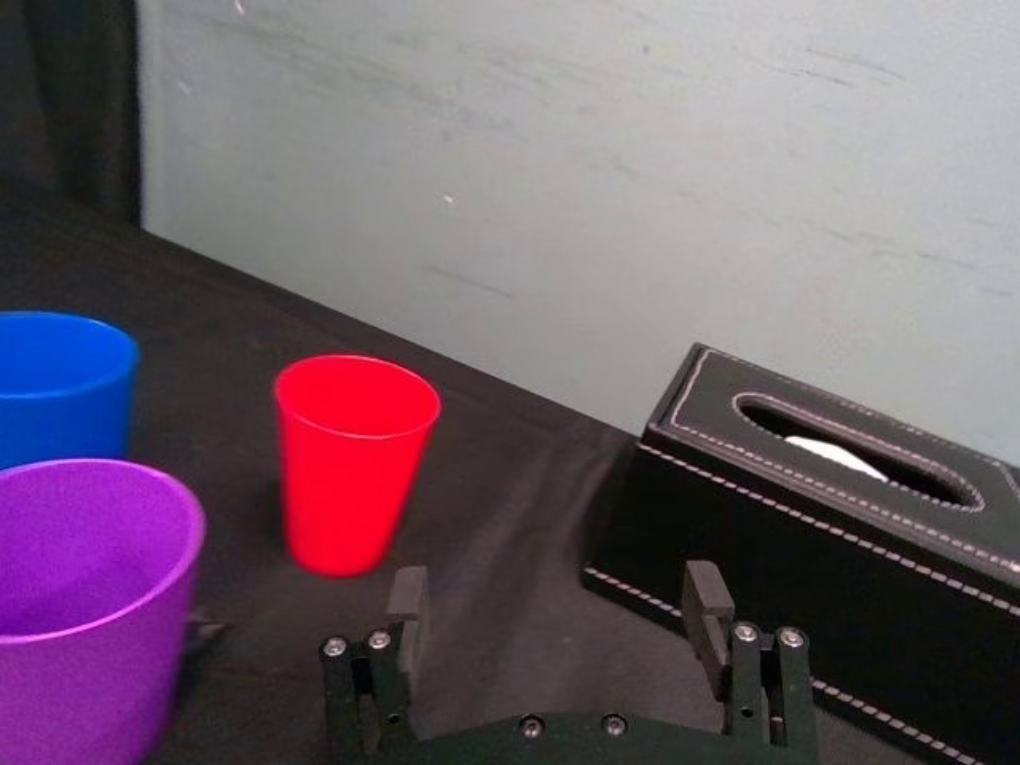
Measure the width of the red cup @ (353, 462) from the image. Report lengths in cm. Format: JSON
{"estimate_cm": 5.6}
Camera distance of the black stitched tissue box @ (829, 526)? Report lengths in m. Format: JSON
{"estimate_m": 0.245}
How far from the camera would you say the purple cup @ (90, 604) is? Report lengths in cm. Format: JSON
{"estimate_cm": 20.3}
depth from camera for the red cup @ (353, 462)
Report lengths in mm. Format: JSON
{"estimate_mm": 232}
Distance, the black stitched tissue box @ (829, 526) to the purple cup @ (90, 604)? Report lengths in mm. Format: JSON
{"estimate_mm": 266}
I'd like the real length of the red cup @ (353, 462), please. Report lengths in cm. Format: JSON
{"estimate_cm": 9.4}
